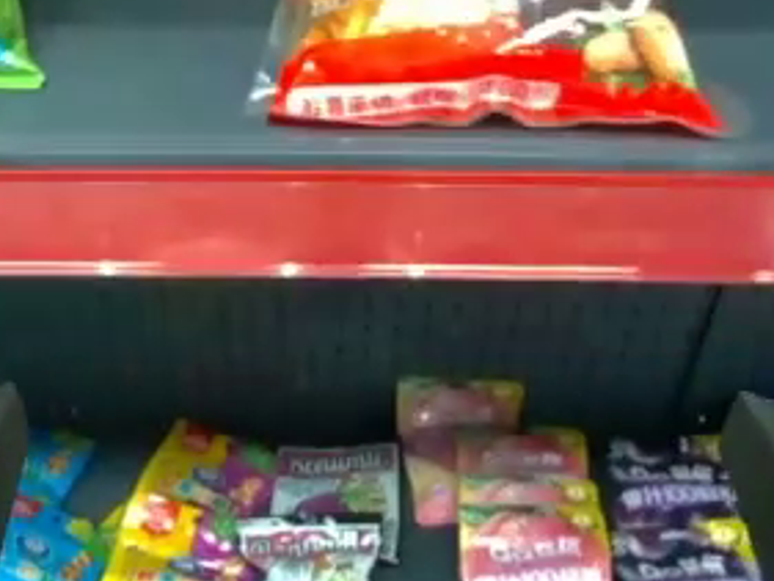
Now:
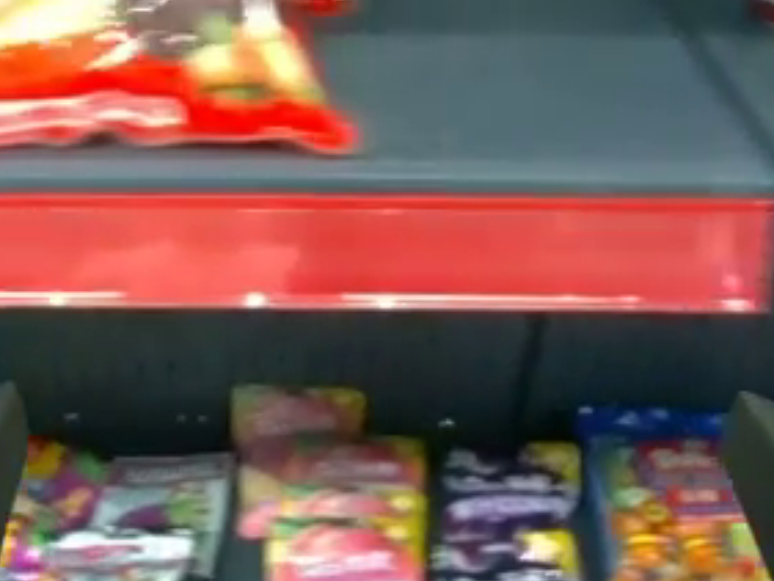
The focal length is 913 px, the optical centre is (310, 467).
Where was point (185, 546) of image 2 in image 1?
[374, 532]
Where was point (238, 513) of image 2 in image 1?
[412, 502]
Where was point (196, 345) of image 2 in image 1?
[368, 338]
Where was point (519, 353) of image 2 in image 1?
[686, 345]
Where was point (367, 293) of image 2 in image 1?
[749, 267]
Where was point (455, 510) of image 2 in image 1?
[627, 499]
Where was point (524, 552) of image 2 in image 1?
[703, 539]
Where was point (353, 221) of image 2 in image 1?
[743, 199]
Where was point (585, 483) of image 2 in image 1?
hidden
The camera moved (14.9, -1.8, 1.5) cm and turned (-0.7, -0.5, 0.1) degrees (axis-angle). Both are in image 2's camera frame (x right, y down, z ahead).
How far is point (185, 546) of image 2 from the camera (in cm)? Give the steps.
In image 1: (374, 532)
Lens distortion: small
Corrected for the turn = (374, 532) rotated by (0.7, 0.5, -0.1) degrees = (382, 521)
Parallax in x = 382 - 185 = 197 px
Pixels from centre = 382 - 310 = 72 px
Depth = (focal length * move right - pixels from centre * move ahead) / parallax = (913 * 14.9 - 72 * 1.5) / 197 = (13603.7 - 108) / 197 = 13495.7 / 197 = 68.5 cm
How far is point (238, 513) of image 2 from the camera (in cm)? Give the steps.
In image 1: (412, 502)
Lens distortion: small
Corrected for the turn = (412, 502) rotated by (0.7, 0.5, -0.1) degrees = (420, 491)
Parallax in x = 420 - 238 = 182 px
Pixels from centre = 420 - 310 = 110 px
Depth = (focal length * move right - pixels from centre * move ahead) / parallax = (913 * 14.9 - 110 * 1.5) / 182 = (13603.7 - 165) / 182 = 13438.7 / 182 = 73.8 cm
